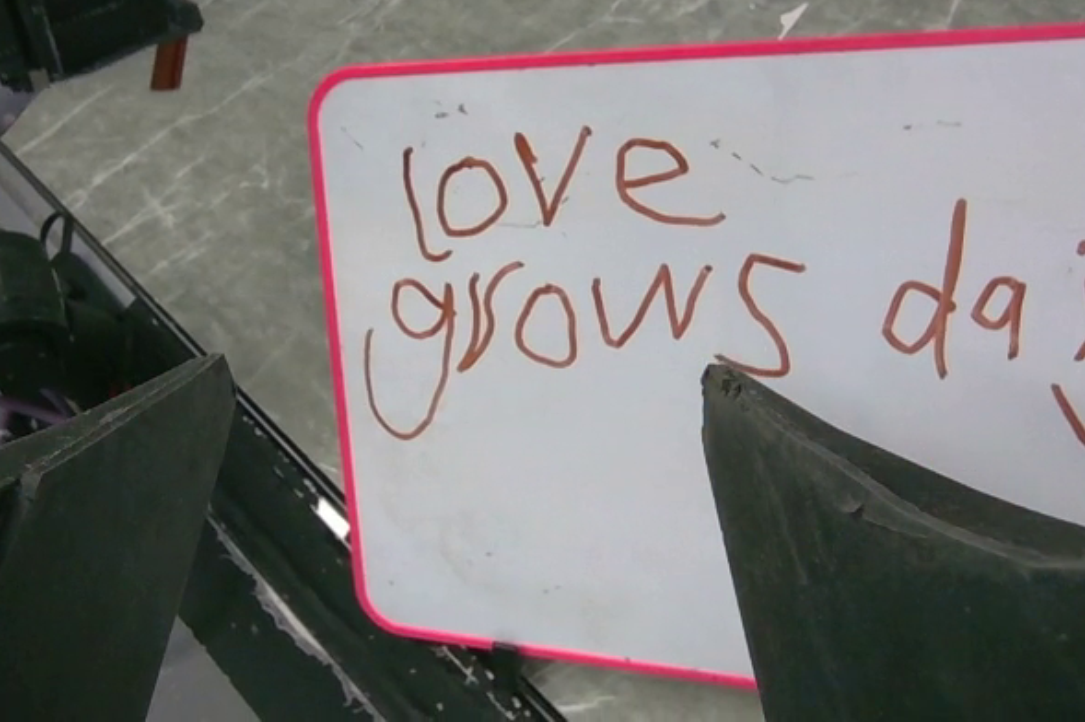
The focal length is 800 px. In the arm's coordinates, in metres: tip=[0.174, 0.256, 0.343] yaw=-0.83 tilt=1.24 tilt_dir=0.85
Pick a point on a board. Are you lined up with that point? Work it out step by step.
Board: pixel (918, 220)
Spot straight below the gripper: (646, 490)
Error right in the picture ≈ 0.120 m
Error up in the picture ≈ 0.095 m
Picture right, in the arm's axes = (cos(yaw), sin(yaw)) = (cos(-0.83), sin(-0.83)) = (0.675, -0.738)
Picture up, in the arm's axes = (-sin(yaw), cos(yaw)) = (0.738, 0.675)
Move = error right × picture right + error up × picture up = 0.120 × (0.675, -0.738) + 0.095 × (0.738, 0.675) = (0.151, -0.024) m
Target = tip + move = (0.174, 0.256) + (0.151, -0.024) = (0.325, 0.232) m
Distance to move = √(0.151² + (-0.024)²) = 0.153 m
Lined up (within 0.02 m)? 0.153 ≥ 0.02, so no
